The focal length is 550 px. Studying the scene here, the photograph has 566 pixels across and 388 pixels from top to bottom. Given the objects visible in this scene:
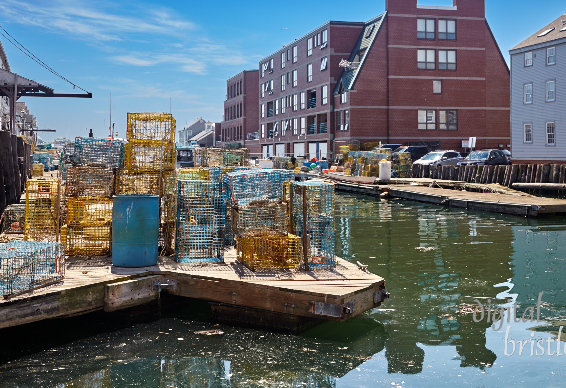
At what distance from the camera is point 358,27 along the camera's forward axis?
193 ft

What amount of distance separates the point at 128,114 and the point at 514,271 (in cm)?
885

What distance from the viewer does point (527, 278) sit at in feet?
37.4

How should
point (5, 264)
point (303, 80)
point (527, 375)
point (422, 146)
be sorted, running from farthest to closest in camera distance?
point (303, 80), point (422, 146), point (5, 264), point (527, 375)

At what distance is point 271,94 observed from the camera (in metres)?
76.9

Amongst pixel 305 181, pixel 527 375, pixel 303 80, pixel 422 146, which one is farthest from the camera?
pixel 303 80

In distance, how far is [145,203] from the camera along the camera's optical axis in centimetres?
888

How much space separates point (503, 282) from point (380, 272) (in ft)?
8.30

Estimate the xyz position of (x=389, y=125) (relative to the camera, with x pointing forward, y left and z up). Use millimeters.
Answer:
(54374, -10587, 6836)

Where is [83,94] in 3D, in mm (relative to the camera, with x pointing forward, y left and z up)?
(30142, 11079, 5495)

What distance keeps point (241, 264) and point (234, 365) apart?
2628 millimetres

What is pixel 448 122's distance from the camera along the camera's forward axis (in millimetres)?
55341

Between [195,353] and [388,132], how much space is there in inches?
1939

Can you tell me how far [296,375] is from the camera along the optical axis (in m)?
6.57

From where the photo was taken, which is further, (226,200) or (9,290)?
(226,200)

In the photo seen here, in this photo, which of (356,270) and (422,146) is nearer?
(356,270)

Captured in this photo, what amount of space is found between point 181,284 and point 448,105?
2011 inches

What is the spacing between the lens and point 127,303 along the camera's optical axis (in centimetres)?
817

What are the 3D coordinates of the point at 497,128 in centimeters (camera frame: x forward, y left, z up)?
(5656, -2208, 680)

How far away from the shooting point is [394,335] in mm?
8018

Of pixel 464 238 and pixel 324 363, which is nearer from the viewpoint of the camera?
pixel 324 363

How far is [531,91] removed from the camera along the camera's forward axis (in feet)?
148

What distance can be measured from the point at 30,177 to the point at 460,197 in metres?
21.8
